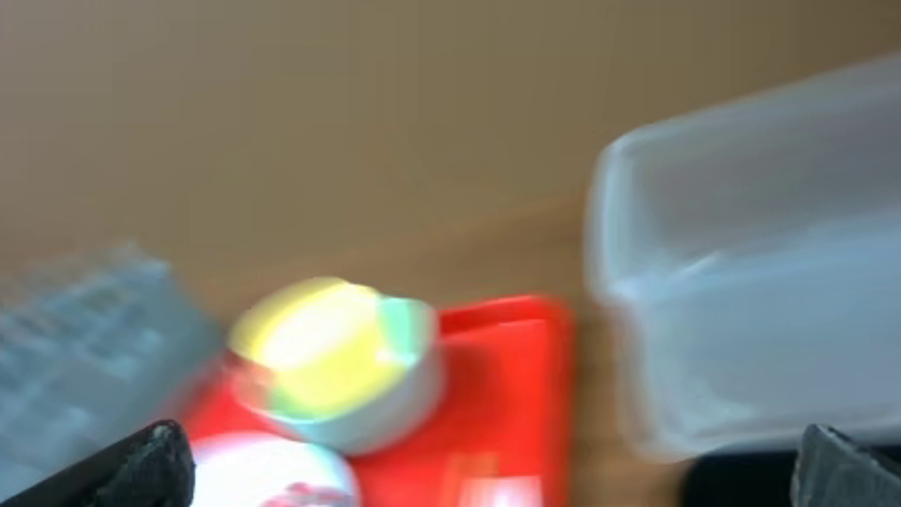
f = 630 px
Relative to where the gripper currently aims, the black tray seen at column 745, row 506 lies 10.3 centimetres to the right and 14.2 centimetres down.
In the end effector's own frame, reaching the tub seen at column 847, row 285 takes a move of 20.4 centimetres to the right, 11.2 centimetres down and 24.3 centimetres forward.
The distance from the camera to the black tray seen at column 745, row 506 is 25.7 centimetres.
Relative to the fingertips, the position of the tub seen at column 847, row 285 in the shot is higher.
